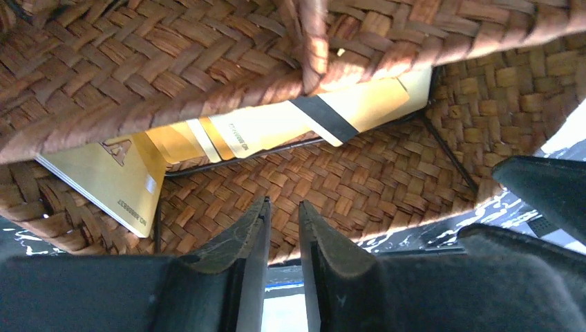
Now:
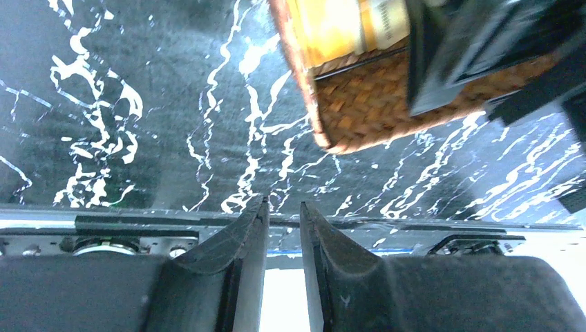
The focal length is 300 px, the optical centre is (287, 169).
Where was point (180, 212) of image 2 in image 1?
hidden
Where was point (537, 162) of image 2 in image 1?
[504, 200]
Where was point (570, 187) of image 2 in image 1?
[537, 213]
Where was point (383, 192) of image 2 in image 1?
hidden
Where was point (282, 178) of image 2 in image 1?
hidden
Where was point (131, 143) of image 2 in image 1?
hidden
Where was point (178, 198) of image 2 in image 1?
hidden
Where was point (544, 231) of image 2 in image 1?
hidden
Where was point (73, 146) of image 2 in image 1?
[21, 233]
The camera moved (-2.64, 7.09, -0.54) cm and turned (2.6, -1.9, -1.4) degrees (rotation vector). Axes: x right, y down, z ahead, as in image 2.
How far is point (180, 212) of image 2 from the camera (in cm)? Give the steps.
In image 1: hidden, so can't triangulate
Depth by eye ≈ 32.1 cm
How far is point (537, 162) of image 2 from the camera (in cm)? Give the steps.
In image 1: (504, 200)
Lens distortion: small
With the camera's turn undone = (504, 200) rotated by (-2.6, 1.9, 1.4) degrees = (520, 220)
Parallax in y = 220 − 162 = 58 px
Pixels from centre = 220 − 169 = 51 px
Depth = (focal length × move down − pixels from centre × move ahead) / parallax = (300 × 7.09 − 51 × (-0.54)) / 58 = (2127 − (-27.54)) / 58 = 2154.54 / 58 = 37.1 cm
